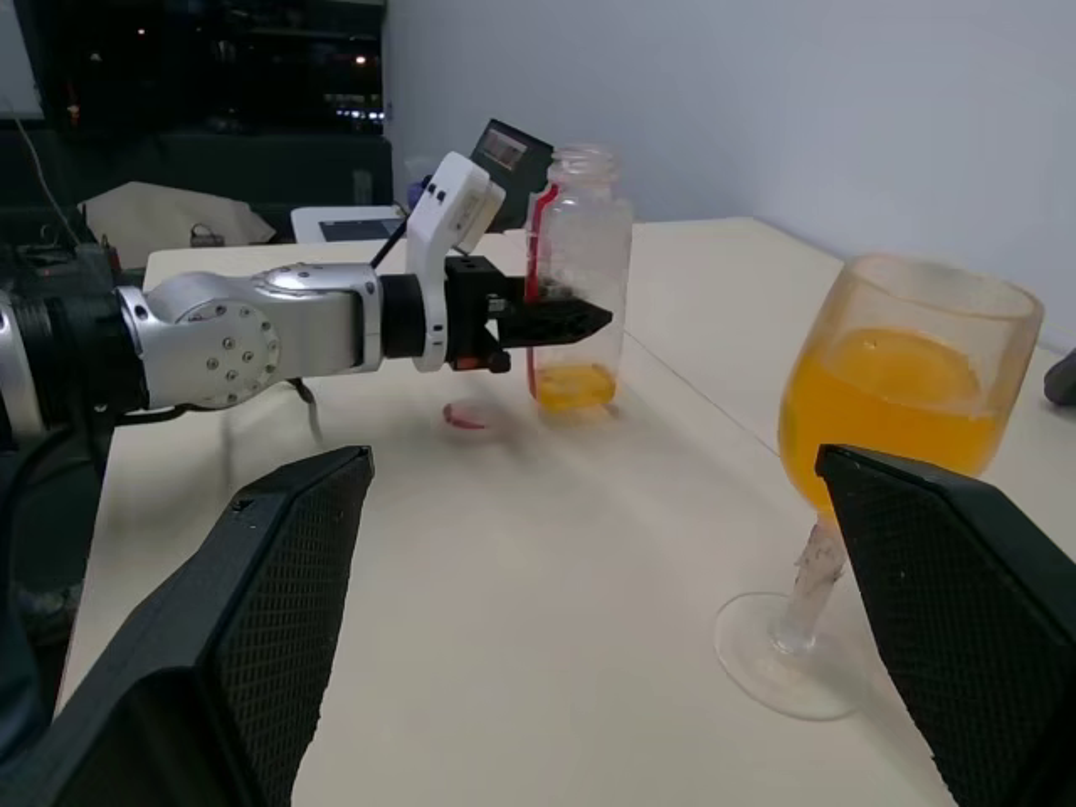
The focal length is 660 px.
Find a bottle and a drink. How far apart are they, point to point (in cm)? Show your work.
Bottle: at (580, 226), depth ≈ 36.9 cm
Drink: at (898, 394), depth ≈ 19.3 cm
Offset across the image ≈ 12.6 cm
Depth offset = 36.9 − 19.3 = 17.6 cm
Total distance = √(offset across the image² + depth offset²) = √(12.6² + 17.6²) = 21.6 cm
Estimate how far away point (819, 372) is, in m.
0.208
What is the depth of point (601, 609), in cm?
29.9
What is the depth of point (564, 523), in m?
0.347
